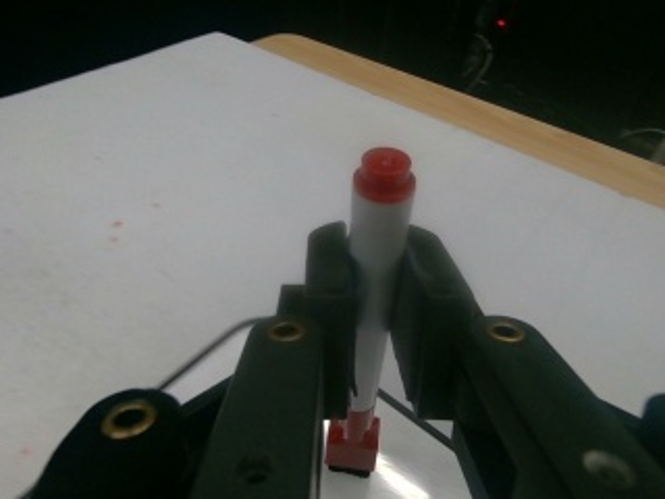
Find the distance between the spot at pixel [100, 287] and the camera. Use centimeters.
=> roughly 21.0 centimeters
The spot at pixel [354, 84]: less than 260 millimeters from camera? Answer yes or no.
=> no
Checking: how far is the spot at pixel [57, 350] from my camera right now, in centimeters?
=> roughly 18.5 centimeters
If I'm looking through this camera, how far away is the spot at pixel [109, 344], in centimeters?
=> roughly 18.8 centimeters
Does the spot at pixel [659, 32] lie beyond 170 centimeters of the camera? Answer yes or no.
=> no
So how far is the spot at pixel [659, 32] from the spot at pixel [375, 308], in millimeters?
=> roughly 1555 millimeters
